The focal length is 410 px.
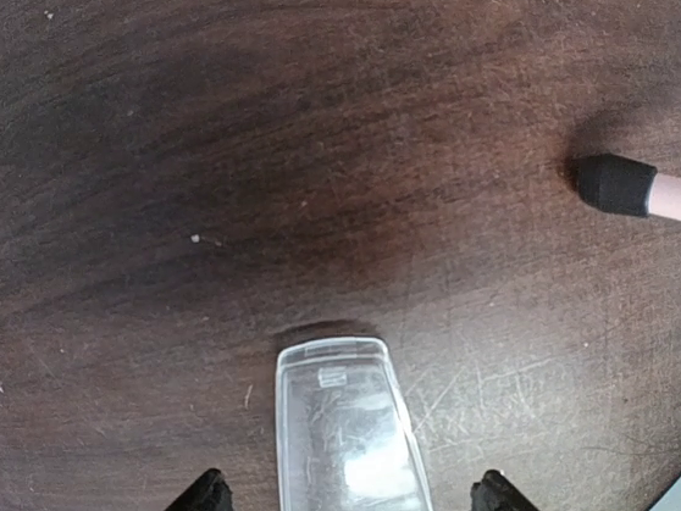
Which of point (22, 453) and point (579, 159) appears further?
point (22, 453)

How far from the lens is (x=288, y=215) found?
0.129 meters

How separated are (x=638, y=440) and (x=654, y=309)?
2.72 inches

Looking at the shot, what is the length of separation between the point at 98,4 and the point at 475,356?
189 millimetres

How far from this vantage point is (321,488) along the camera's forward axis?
145 millimetres

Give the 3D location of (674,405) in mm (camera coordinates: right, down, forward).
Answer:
(163, 70, 145)

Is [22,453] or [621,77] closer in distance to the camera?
[621,77]

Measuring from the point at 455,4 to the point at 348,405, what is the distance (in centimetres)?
14.4

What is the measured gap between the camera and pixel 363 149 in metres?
0.125

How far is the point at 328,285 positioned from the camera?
0.133m

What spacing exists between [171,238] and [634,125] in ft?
0.566

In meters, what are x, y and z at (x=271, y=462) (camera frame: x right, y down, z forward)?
(-0.027, 0.081, 0.145)

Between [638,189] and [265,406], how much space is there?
0.146 m

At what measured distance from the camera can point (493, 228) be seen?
13.0cm

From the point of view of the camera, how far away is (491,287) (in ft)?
0.437

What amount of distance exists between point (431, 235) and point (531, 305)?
0.046m

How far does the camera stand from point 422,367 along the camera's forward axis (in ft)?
0.454

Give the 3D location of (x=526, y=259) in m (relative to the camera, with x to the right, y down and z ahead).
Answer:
(0.064, 0.001, 0.132)

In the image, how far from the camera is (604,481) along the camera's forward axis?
0.495 feet

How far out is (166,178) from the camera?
12.6 centimetres

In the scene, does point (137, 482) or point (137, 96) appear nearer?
point (137, 96)
